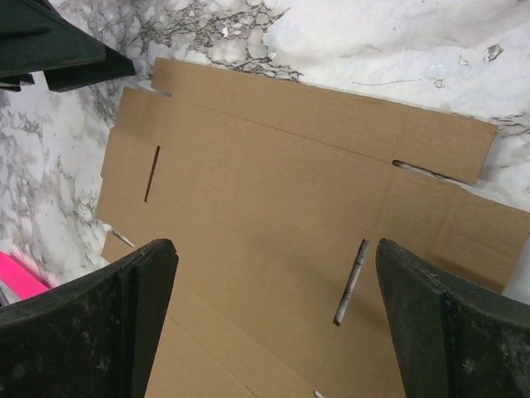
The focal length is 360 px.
> Which way should I slide the picture under the crop box to centre the slit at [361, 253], left or right?
left
> The slit lands on which side, left or right, if the image is flipped top-to-bottom?
right
